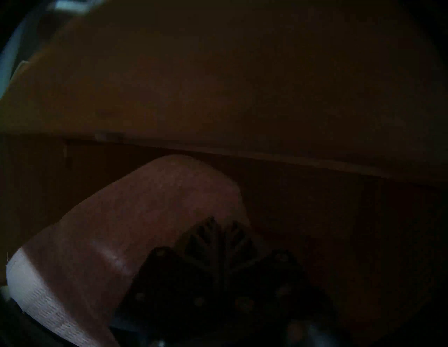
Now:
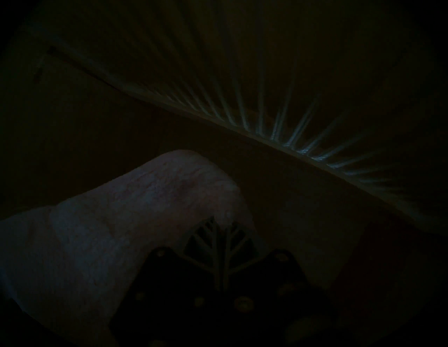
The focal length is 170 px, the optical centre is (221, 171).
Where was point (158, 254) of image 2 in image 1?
on the gripper
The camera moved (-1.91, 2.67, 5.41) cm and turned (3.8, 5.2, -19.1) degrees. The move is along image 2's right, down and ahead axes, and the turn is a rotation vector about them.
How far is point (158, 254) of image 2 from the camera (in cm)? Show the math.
Match in image 1: it moves with the camera, so can't triangulate
Depth ≈ 7.5 cm
